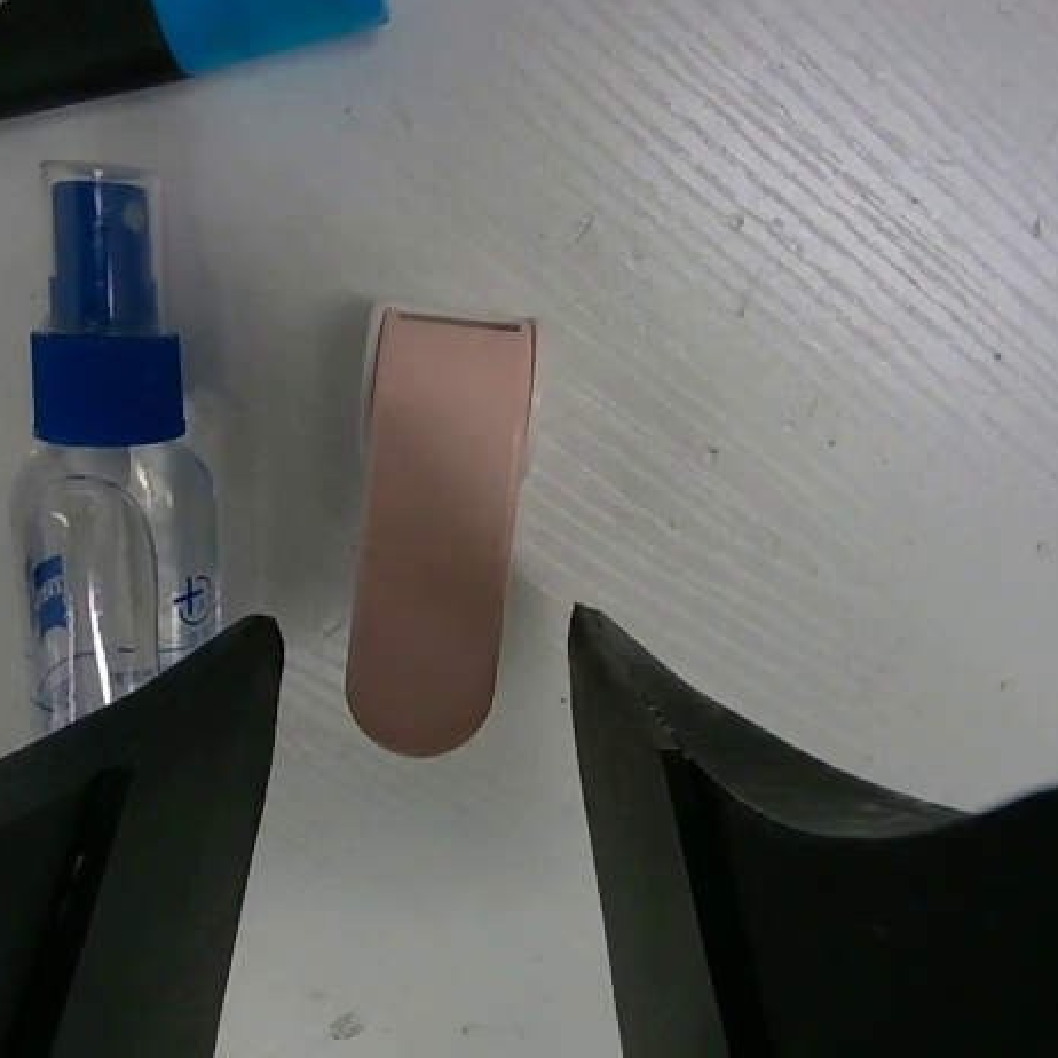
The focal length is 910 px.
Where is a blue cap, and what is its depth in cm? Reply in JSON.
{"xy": [225, 10], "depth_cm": 12.6}
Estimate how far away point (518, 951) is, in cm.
19.2
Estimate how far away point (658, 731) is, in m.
0.092
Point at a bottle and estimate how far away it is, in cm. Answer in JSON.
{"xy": [113, 491], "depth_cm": 14.4}
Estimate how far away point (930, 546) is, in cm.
16.5
